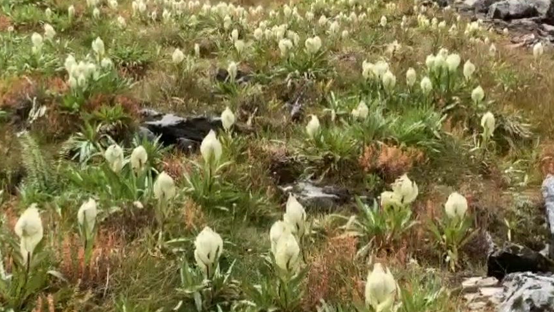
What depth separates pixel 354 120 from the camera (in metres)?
7.29

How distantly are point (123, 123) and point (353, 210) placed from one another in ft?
9.77

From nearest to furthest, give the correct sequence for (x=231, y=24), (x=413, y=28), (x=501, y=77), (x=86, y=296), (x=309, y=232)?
(x=86, y=296) → (x=309, y=232) → (x=501, y=77) → (x=231, y=24) → (x=413, y=28)

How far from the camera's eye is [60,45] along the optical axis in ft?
35.5

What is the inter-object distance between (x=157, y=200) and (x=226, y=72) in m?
5.12

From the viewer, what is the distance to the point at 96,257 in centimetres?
406

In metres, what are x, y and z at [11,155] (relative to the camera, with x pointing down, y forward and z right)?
(-0.01, 6.38, -2.83)

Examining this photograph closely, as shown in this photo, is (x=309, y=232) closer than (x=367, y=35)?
Yes

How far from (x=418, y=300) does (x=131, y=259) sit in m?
1.95

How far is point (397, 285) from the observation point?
366 centimetres

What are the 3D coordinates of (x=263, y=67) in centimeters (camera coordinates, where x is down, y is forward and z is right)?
(-149, 1021, -24)

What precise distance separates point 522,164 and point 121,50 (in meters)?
6.65

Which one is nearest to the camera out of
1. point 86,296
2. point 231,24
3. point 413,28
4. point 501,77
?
point 86,296

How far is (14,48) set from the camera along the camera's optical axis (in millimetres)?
10287

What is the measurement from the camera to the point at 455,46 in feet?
45.9

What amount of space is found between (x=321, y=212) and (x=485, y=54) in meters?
8.30

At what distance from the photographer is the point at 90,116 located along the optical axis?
23.2 feet

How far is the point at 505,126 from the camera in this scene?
825cm

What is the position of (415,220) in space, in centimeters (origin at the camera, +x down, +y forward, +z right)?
(55, 516, 117)

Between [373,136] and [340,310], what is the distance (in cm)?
380

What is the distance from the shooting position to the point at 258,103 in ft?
27.5

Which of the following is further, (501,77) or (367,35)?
(367,35)
